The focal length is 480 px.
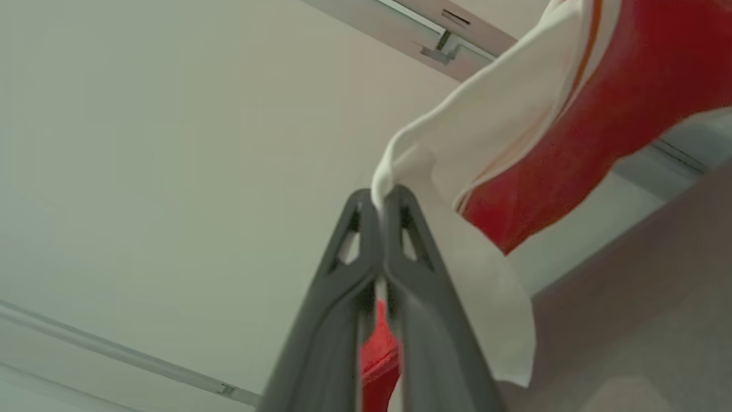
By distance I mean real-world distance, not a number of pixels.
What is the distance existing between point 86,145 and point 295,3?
1.262ft

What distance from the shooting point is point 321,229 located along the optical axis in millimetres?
763

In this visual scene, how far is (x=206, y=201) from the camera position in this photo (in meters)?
0.74

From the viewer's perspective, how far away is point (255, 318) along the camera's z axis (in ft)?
3.11

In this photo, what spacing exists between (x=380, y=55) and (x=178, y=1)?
23.5 centimetres

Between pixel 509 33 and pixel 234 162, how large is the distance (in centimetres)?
40.5

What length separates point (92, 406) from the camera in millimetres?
1075

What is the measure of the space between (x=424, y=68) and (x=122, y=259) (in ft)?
2.10

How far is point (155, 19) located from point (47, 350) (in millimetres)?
821

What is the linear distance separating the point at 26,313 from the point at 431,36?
0.96 metres

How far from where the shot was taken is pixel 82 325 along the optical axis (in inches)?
40.24

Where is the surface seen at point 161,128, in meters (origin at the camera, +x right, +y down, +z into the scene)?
(-0.279, -0.105, 0.641)

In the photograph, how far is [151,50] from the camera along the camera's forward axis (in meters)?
0.56

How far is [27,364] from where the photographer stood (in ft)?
3.42

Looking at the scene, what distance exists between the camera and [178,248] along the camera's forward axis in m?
0.82

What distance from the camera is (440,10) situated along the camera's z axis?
51.3 centimetres

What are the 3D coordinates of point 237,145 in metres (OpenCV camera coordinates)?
(-0.178, -0.084, 0.653)

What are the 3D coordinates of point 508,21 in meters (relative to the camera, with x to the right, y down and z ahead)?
(0.160, -0.206, 0.518)
